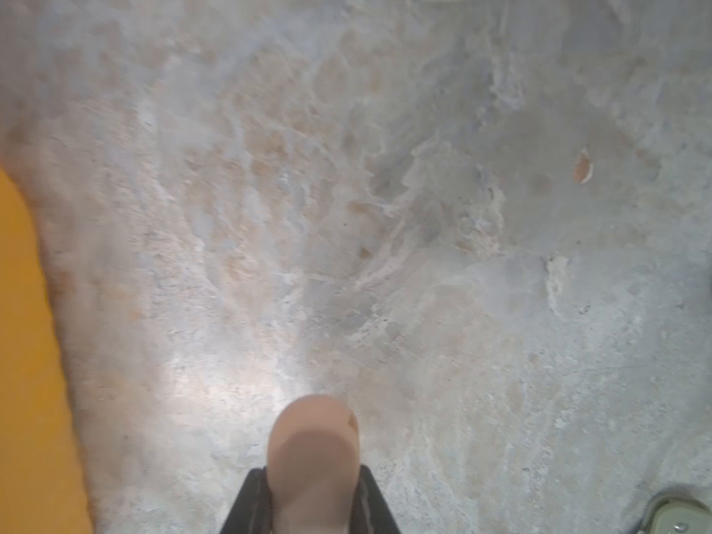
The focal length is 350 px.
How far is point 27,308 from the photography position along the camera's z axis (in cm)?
12.7

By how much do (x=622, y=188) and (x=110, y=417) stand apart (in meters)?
0.244

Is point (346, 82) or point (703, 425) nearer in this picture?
point (346, 82)

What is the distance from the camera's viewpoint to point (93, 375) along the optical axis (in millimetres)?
151

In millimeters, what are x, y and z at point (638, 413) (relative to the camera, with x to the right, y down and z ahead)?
(127, 63, 179)

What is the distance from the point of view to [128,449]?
0.530ft

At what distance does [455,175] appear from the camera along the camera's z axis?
0.482ft

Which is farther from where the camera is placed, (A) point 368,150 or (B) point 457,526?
(B) point 457,526

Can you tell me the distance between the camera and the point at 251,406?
0.162 m

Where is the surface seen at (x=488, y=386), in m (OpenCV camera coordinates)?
(0.059, 0.051, 0.170)

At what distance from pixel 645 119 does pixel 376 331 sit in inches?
4.91

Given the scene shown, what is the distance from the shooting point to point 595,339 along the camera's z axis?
0.168 metres

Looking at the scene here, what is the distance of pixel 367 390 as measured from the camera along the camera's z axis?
0.543ft

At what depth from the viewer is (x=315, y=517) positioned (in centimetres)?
7.9

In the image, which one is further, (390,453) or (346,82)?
(390,453)

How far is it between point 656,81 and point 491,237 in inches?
2.91

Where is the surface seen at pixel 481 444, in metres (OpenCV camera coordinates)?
(0.059, 0.080, 0.177)

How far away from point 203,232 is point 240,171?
0.029 meters

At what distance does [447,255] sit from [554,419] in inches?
3.61

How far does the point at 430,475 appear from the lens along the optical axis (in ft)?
0.588

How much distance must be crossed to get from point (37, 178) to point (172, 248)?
61 mm
